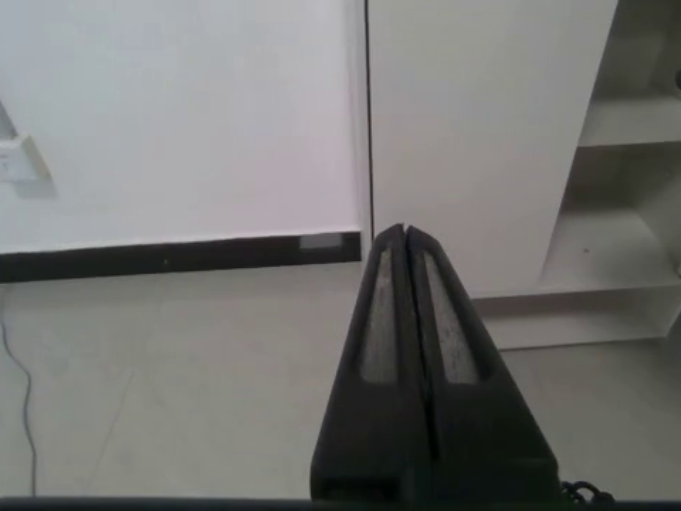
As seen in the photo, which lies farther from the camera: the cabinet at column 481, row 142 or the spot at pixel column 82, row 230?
the spot at pixel column 82, row 230

